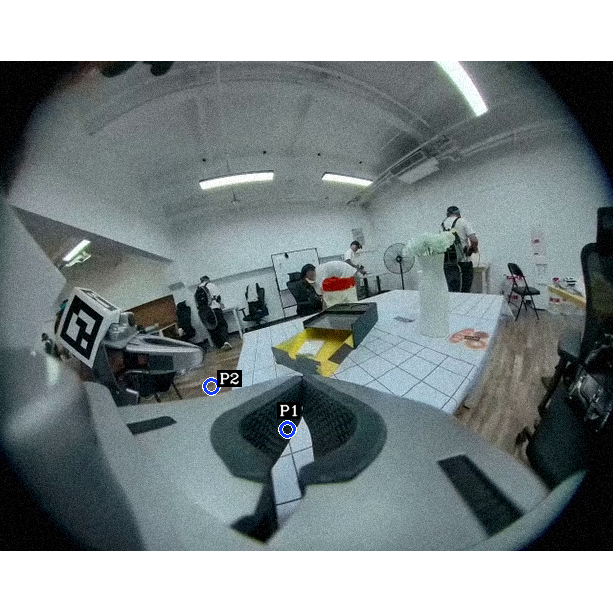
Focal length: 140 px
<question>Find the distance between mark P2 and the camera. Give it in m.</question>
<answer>1.50 m.</answer>
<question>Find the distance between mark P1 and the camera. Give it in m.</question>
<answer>0.08 m.</answer>
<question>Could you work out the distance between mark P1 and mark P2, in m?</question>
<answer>2.09 m.</answer>
